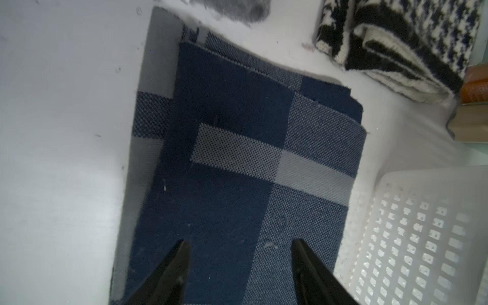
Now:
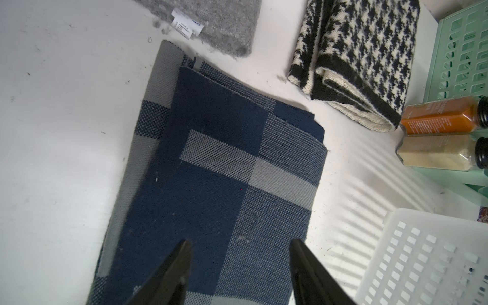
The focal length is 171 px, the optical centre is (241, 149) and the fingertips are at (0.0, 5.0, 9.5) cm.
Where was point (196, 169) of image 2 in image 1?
[210, 171]
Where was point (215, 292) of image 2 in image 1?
[243, 304]
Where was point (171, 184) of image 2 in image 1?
[183, 191]
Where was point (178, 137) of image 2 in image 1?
[186, 134]
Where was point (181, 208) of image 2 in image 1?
[198, 217]
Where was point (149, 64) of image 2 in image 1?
[141, 43]
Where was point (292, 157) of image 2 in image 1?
[325, 145]
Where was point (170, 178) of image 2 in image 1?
[181, 184]
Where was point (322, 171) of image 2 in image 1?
[360, 159]
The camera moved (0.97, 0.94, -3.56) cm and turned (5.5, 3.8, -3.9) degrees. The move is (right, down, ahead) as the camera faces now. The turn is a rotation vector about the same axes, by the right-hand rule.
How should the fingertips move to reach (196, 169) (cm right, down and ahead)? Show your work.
In image 1: (210, 171)
Lens distortion: small
Corrected for the turn = (210, 171) rotated by (-5.5, -3.8, 3.9) degrees = (195, 186)
Shift in y = 186 - 169 = 17 px
Pixels from centre = 186 - 149 = 37 px
Depth = (focal length · move down - pixels from centre · move ahead) / shift = (171 · 0.94 - 37 · (-3.56)) / 17 = (160.74 - (-131.72)) / 17 = 292.46 / 17 = 17.2 cm
Right of the camera = (x - centre x) · depth / focal length = (196 - 241) · 17.2 / 171 = -4.5 cm
Down from the camera = (y - centre y) · depth / focal length = (169 - 149) · 17.2 / 171 = 2.0 cm
From the fingertips = (right, down, depth) - fingertips = (-4.5, 2.0, 17.2) - (0.0, 5.0, 9.5) = (-4.5, -3.0, 7.7) cm
Between the fingers? no
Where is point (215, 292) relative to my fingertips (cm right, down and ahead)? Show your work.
In image 1: (243, 304)
Lens distortion: small
Corrected for the turn = (243, 304) rotated by (-5.5, -3.8, 3.9) degrees = (219, 337)
Shift in y = 337 - 292 = 45 px
Pixels from centre = 337 - 149 = 188 px
Depth = (focal length · move down - pixels from centre · move ahead) / shift = (171 · 0.94 - 188 · (-3.56)) / 45 = (160.74 - (-669.28)) / 45 = 830.02 / 45 = 18.4 cm
Right of the camera ≈ -2.8 cm
Down from the camera ≈ 14.6 cm
From the fingertips = (right, down, depth) - fingertips = (-2.8, 14.6, 18.4) - (0.0, 5.0, 9.5) = (-2.8, 9.6, 8.9) cm
Between the fingers? no
